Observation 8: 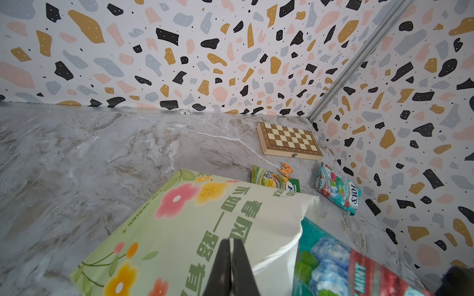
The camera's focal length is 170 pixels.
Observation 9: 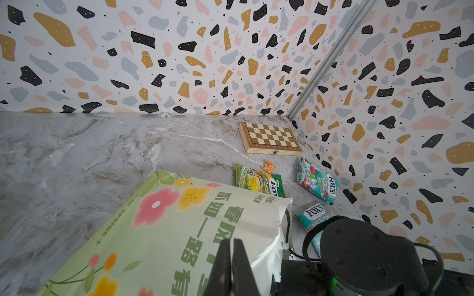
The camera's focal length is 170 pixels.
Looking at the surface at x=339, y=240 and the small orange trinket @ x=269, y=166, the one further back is the small orange trinket @ x=269, y=166.
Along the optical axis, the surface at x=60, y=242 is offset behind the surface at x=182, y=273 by 6 in.
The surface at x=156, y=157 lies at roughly 18 in from the camera.
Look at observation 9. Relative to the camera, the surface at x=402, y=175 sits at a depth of 22 in.
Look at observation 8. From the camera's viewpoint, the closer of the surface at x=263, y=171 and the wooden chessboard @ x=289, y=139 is the surface at x=263, y=171.
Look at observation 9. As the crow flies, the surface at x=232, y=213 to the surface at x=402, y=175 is 26 in.
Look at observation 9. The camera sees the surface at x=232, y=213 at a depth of 7 in.
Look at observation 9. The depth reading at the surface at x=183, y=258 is 6 in.
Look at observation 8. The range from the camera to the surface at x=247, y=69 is 22 in.
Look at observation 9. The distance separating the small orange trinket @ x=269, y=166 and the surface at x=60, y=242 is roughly 21 in.
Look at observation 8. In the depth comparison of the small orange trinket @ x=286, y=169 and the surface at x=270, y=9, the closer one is the surface at x=270, y=9.
